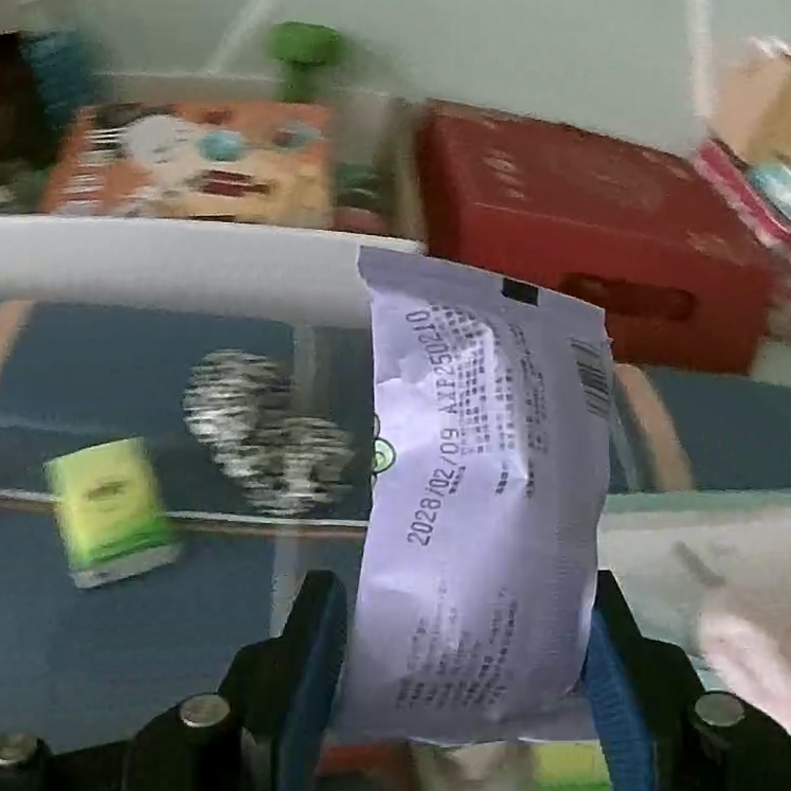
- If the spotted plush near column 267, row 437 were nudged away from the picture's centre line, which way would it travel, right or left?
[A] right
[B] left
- B
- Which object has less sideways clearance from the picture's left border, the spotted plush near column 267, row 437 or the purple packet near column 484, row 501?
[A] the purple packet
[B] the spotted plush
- B
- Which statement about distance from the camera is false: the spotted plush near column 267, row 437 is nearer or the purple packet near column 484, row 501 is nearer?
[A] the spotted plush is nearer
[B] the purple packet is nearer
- A
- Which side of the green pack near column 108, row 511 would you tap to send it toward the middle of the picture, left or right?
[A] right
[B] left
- B
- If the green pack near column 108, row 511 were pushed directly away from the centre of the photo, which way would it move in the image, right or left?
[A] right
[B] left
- B
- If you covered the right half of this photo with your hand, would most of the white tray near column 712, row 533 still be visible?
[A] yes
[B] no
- B
